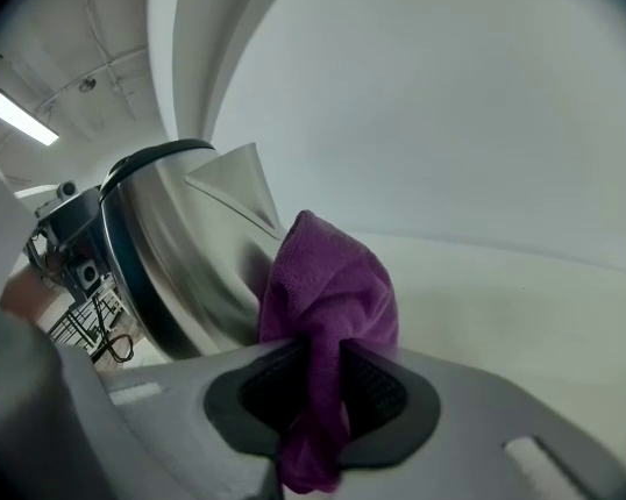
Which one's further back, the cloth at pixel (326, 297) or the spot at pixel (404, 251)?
the spot at pixel (404, 251)
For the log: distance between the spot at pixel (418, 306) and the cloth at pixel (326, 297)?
16.9 centimeters
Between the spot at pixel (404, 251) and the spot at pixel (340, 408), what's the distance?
28.6 centimeters
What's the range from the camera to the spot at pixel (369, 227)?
41.4 centimeters
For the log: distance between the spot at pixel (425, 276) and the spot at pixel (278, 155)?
53.0 centimeters
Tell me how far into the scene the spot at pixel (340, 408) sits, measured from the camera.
8.7 centimeters
